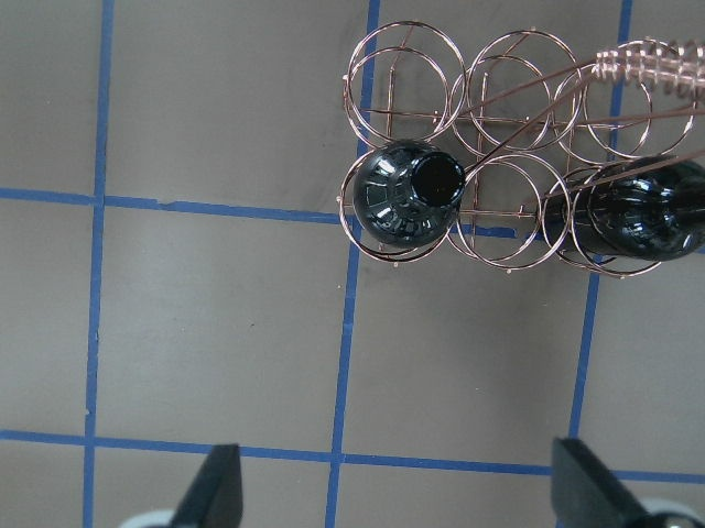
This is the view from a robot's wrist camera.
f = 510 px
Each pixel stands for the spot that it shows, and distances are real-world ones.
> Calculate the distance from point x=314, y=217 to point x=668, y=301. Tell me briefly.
~35.9 cm
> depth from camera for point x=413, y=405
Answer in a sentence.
The camera is 50.8 cm from point x=413, y=405.
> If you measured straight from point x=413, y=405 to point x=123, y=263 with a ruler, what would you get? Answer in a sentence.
I'd say 31.4 cm.
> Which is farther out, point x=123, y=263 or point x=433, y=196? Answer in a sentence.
It's point x=123, y=263.
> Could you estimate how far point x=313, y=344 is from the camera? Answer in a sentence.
I'd estimate 49.9 cm.
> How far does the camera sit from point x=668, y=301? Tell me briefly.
Close to 50.4 cm.
